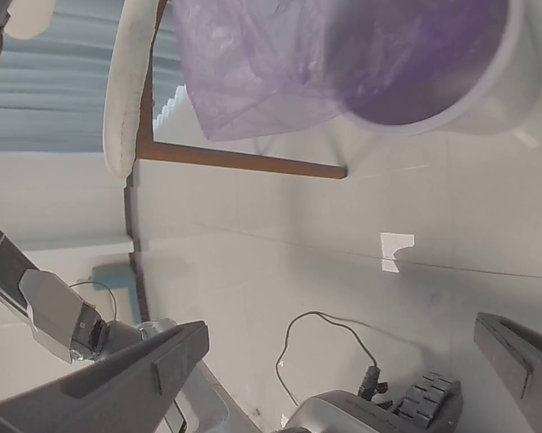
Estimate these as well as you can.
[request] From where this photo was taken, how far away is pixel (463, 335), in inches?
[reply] 16.0
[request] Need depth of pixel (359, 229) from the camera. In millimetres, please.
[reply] 595
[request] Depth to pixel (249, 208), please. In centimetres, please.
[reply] 102.0
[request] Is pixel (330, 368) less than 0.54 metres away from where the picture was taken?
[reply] nope
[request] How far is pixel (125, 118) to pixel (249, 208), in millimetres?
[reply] 665
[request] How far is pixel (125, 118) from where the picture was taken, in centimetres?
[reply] 37.4
